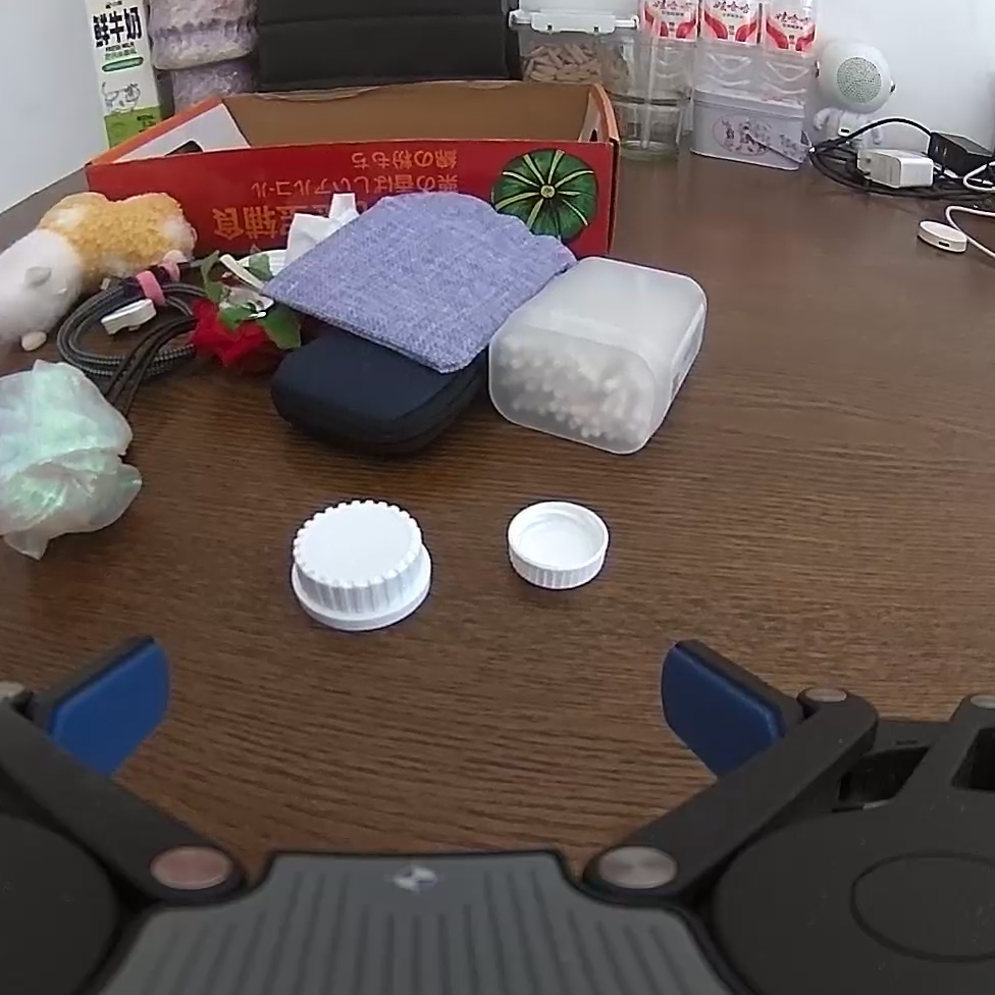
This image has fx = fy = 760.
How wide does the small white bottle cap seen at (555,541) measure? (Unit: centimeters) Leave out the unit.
3.0
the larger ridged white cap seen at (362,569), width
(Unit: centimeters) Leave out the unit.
4.0
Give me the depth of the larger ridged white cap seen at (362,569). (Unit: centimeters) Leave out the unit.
21.1
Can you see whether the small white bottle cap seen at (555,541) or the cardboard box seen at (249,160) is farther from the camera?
cardboard box
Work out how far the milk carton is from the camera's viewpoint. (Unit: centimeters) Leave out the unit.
73.7
